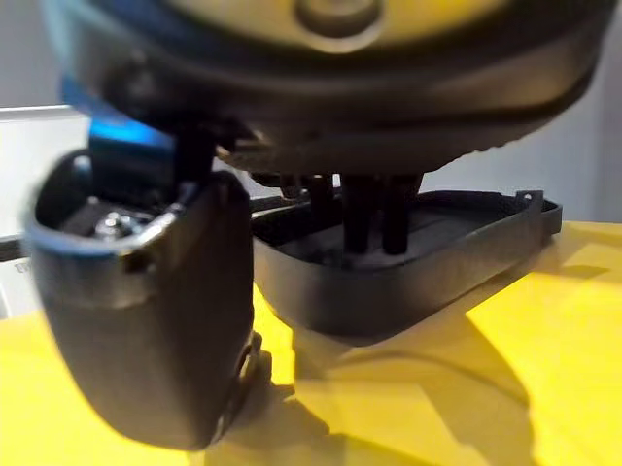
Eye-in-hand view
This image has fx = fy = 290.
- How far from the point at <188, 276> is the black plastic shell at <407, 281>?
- 0.107 metres
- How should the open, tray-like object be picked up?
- Grip it gently by its rim.
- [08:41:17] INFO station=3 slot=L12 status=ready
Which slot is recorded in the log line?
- Slot L12.
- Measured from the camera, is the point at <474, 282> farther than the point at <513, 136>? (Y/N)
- Y
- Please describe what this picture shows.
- A close-up view shows dark, partly blurred parts in the foreground and an open, black, shallow shell resting on a bright yellow surface.
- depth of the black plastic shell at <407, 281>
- 0.141 metres
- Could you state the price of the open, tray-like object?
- The photo cannot show that.
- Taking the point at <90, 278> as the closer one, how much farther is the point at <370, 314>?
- 0.087 metres
